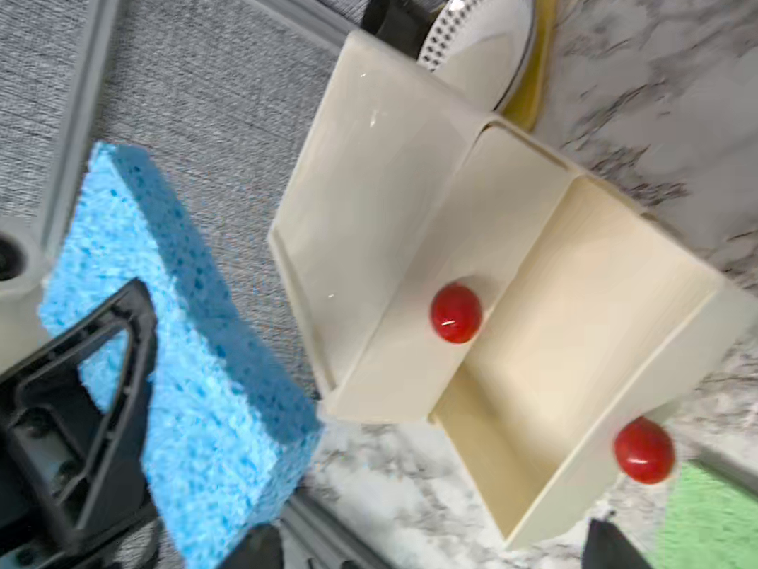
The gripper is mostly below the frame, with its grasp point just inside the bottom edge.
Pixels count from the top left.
How far must I translate sideways so my jaws align with the top red knob at [457, 309]? A rough figure will do. Answer: Right by 1 centimetre
In this picture, how far from the camera is the top red knob at [457, 309]? A rough figure will do. Answer: 26 centimetres
